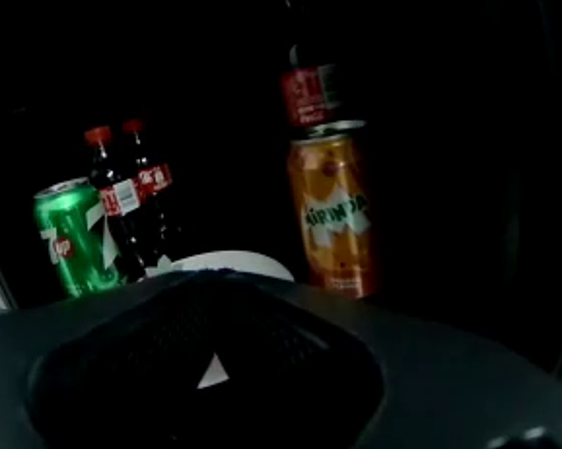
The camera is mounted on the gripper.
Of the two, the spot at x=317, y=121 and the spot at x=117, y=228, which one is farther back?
The spot at x=117, y=228
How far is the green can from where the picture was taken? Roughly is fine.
~0.20 m
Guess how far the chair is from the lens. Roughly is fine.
Chair not found
